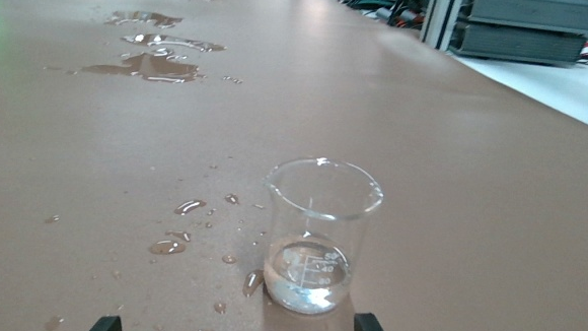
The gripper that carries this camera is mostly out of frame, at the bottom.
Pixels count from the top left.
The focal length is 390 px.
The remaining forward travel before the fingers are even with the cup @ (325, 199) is 3 cm.
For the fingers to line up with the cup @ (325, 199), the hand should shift 4 cm right.
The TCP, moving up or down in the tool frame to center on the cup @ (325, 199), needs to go 4 cm up.
